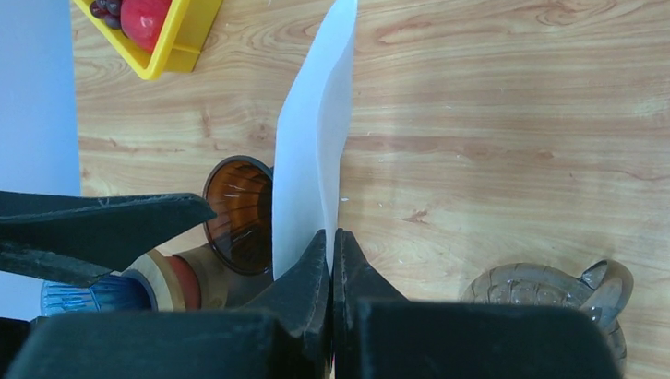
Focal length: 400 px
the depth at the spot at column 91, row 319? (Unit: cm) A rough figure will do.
3

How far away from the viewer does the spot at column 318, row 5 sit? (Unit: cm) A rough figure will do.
38

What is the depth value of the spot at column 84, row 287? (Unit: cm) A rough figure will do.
18

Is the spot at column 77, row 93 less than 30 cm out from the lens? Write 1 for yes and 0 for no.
0

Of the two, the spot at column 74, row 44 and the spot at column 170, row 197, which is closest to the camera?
spot at column 170, row 197

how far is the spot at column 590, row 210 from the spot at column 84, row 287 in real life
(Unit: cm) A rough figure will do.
31

